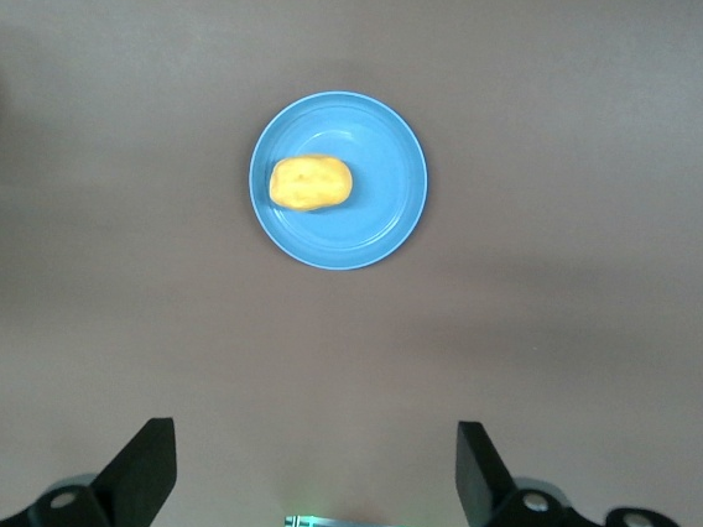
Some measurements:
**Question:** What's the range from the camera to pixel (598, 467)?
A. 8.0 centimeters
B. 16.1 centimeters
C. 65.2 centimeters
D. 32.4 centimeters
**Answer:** C

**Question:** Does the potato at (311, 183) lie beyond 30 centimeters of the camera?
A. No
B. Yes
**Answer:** B

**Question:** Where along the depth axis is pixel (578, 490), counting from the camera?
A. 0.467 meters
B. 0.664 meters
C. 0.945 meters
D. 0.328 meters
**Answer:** B

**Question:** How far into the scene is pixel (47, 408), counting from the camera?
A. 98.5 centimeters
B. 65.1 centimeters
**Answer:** B

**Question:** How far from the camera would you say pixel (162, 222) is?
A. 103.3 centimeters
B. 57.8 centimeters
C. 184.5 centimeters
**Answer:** B

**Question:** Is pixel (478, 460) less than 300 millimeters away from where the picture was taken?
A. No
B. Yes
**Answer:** B

